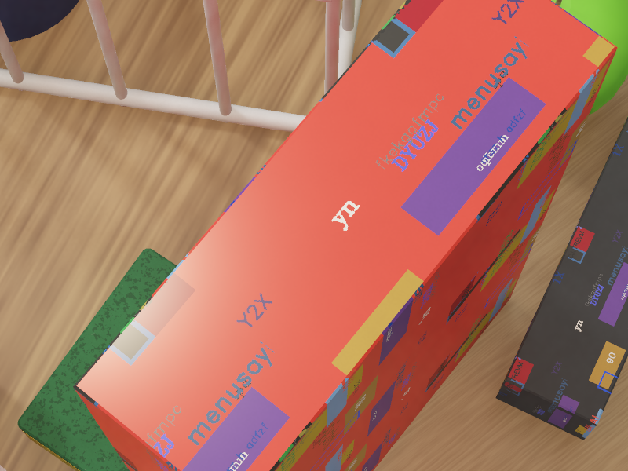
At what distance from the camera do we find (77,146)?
0.805m

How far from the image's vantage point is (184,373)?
47.1 centimetres

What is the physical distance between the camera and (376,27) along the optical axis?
0.824 metres

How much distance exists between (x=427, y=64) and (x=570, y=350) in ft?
0.882

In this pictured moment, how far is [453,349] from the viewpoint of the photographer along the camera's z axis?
0.700 metres

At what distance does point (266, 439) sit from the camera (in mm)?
465

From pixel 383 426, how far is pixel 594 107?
0.663 feet

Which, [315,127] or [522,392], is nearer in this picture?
[315,127]

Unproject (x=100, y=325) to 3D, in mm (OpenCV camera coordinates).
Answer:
(-97, 41, 749)

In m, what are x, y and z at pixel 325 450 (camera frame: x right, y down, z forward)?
(0.004, 0.070, 0.539)

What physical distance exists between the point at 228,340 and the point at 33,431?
285mm

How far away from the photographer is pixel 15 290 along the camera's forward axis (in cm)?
78.3

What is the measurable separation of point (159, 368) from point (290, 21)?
0.383 m

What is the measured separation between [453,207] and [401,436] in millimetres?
296

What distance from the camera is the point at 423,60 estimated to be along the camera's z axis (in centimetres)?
50.0

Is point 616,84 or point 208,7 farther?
point 616,84

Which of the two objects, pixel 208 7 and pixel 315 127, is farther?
pixel 208 7

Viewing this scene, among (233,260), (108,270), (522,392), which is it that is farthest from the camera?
(108,270)

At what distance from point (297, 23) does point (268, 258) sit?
0.361 metres

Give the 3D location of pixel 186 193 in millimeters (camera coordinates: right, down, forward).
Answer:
(-62, -20, 798)

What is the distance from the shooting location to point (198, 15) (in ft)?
2.709

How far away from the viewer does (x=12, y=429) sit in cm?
76.4

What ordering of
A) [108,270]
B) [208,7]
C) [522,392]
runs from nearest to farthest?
[208,7], [522,392], [108,270]
